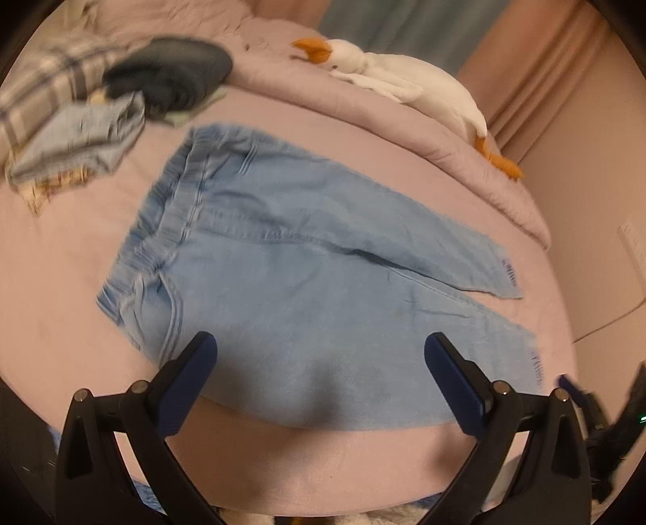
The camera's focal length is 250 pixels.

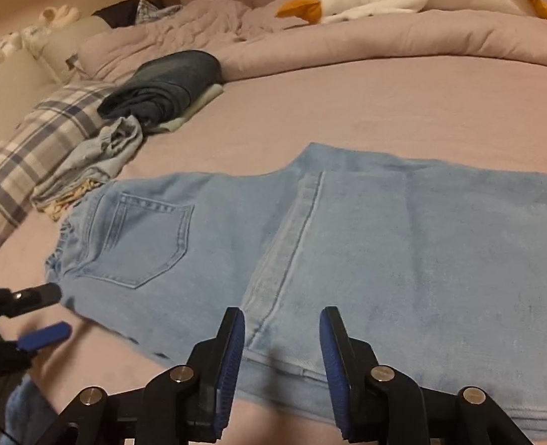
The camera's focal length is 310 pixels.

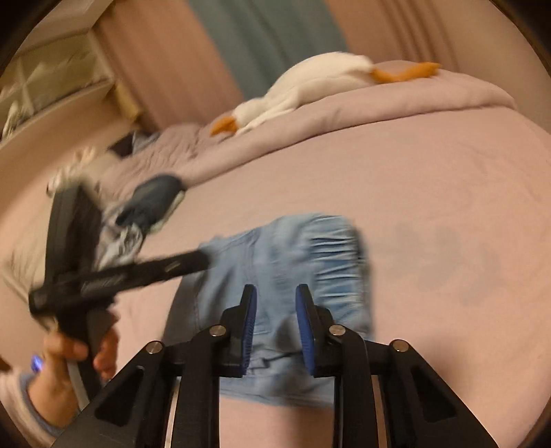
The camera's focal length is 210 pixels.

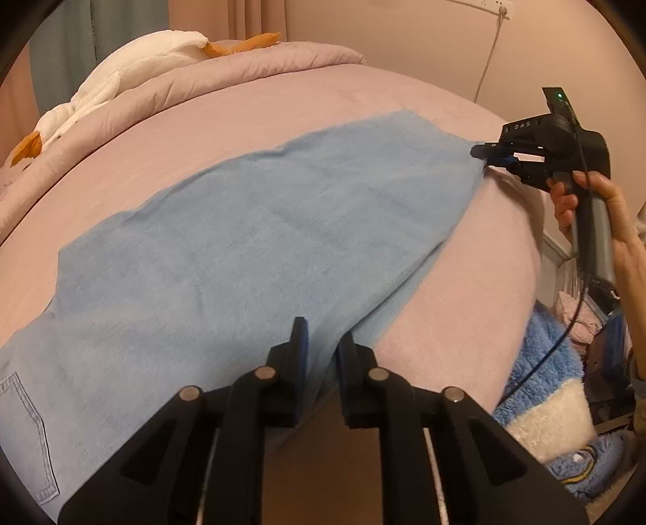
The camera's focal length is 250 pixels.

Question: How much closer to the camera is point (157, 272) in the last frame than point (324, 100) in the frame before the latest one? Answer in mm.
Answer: 419 mm

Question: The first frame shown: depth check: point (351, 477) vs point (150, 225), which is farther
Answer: Point (150, 225)

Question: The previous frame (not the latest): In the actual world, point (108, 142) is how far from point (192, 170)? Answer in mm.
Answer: Approximately 1263 mm

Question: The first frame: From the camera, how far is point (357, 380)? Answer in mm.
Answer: Approximately 207 mm

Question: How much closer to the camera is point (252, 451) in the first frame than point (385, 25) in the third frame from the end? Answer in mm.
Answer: 337 mm

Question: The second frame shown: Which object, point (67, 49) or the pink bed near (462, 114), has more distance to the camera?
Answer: Point (67, 49)

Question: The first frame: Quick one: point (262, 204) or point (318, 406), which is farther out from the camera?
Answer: Point (262, 204)

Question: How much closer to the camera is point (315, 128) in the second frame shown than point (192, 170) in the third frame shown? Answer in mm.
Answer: 332 mm

